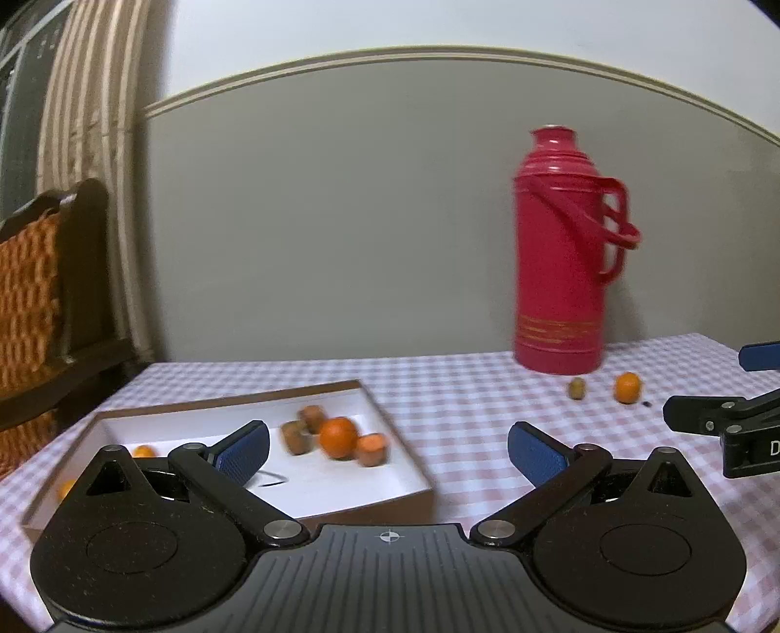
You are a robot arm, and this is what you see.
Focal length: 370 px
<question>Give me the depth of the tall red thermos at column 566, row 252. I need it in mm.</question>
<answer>448 millimeters</answer>
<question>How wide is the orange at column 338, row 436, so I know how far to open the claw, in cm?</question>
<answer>3.7 centimeters</answer>
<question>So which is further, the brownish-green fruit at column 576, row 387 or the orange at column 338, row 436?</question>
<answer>The brownish-green fruit</answer>
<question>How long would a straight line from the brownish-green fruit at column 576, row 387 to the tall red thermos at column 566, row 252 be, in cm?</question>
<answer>18.2 centimeters</answer>
